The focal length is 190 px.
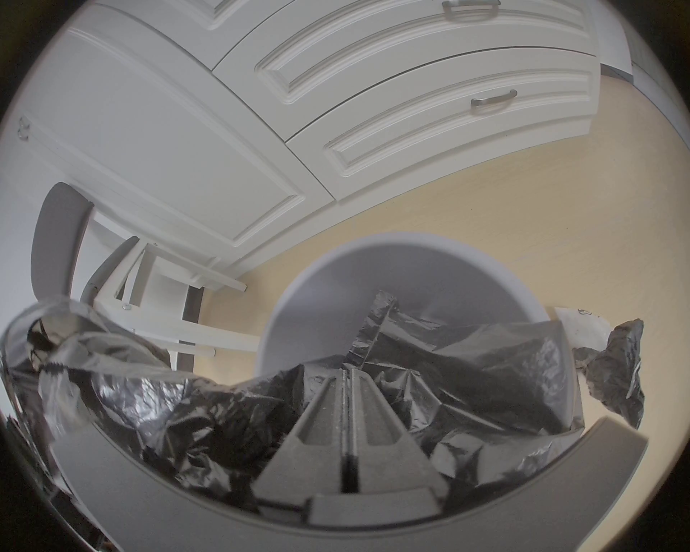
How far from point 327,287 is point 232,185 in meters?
0.36

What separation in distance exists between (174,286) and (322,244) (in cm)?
92.6

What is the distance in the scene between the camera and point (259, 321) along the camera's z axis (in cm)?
56.4

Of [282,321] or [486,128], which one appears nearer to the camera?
[282,321]

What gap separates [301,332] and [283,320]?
1.12 inches

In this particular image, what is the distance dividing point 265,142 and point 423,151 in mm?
314

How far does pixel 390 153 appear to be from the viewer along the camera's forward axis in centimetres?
33.1

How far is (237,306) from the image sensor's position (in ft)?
2.21

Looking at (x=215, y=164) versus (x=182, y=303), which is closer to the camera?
(x=215, y=164)

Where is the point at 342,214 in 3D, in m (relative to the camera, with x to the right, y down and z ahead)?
(-0.005, -0.169, 0.490)

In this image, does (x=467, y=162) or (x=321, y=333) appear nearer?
(x=321, y=333)

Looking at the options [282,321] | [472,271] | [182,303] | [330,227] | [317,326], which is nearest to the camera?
[472,271]

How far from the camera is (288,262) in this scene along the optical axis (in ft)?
1.92

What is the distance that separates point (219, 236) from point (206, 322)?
1.905 feet

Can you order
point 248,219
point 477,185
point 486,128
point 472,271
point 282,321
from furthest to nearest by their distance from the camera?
point 248,219 > point 477,185 > point 486,128 > point 282,321 > point 472,271

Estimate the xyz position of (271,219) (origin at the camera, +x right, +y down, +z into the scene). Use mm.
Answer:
(-194, -153, 464)

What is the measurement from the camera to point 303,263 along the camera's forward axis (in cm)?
54.6

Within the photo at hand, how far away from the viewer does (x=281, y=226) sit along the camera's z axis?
1.620 ft

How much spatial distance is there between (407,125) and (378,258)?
30.7 centimetres

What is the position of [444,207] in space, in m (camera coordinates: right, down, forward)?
(0.222, -0.154, 0.371)

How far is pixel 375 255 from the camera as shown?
0.15 m

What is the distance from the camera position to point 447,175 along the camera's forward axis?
1.275ft

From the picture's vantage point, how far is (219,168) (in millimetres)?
305
